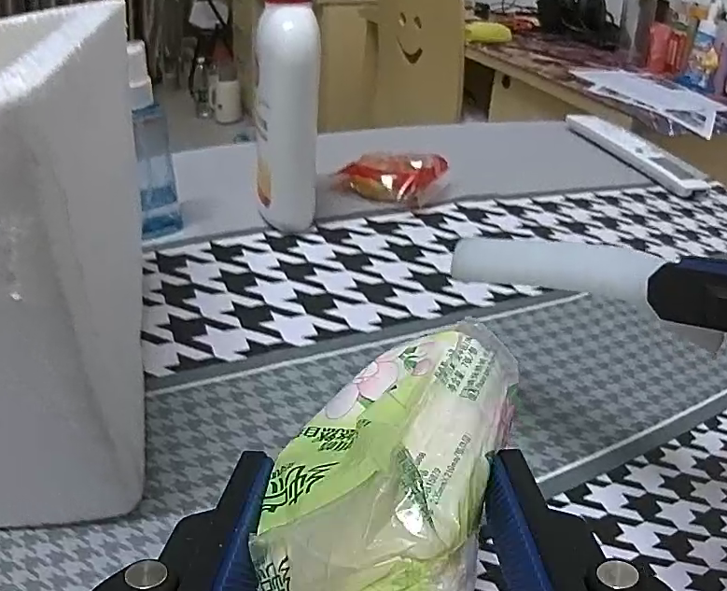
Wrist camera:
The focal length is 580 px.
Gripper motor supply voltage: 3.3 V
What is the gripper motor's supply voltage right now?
The gripper motor's supply voltage is 3.3 V.

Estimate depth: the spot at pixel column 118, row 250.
21.7 centimetres

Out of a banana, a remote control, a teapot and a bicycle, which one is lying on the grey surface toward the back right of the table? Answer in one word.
Remote

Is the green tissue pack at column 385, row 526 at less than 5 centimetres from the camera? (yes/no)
No

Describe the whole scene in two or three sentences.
A gripper is holding a crinkly green and white plastic package with pink flowers on it above a table with a black, white and grey houndstooth cloth. On the table are a white bottle with a red cap, a clear bottle of blue liquid, a small red and clear wrapped item, a long white device with buttons and a large white object on the left. Behind it is a cluttered room with wooden furniture and another work surface.

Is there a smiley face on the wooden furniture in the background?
Yes, there is one.

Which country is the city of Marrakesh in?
Marrakesh is in Morocco.

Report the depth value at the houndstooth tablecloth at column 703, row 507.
21.0 centimetres

